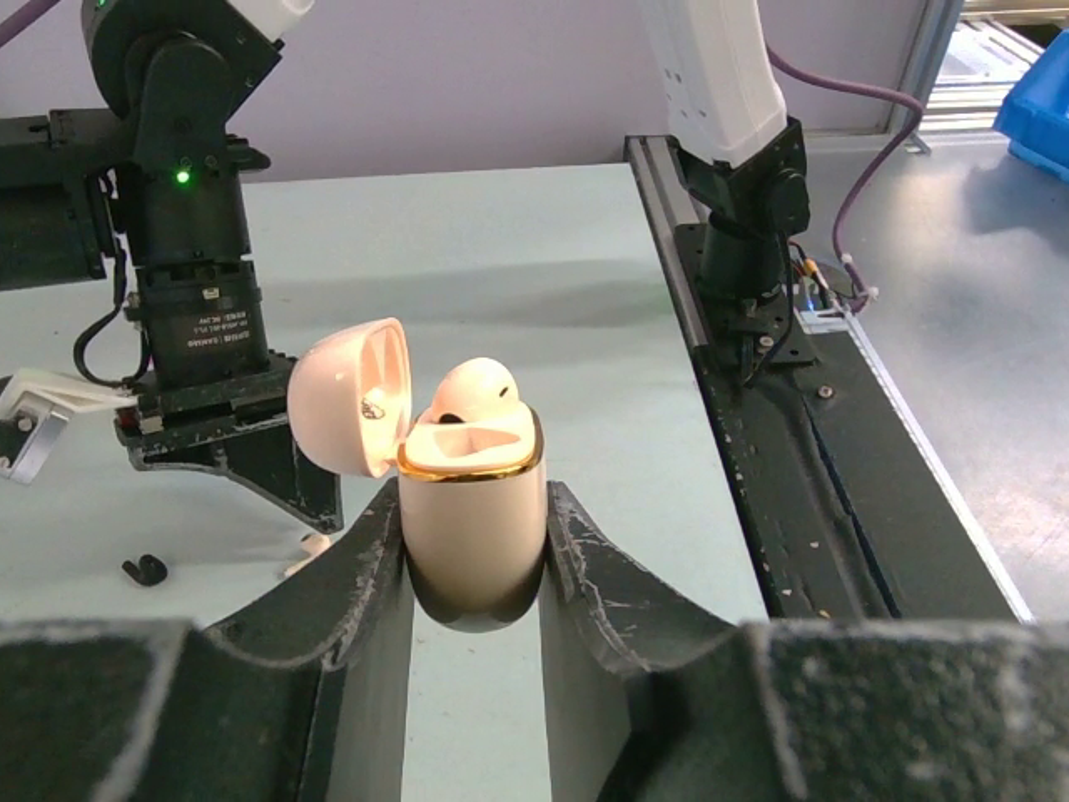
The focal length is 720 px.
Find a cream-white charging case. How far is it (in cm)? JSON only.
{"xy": [468, 463], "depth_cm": 10.2}
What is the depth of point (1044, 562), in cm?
39.1
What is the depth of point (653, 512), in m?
0.438
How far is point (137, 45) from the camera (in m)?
0.280
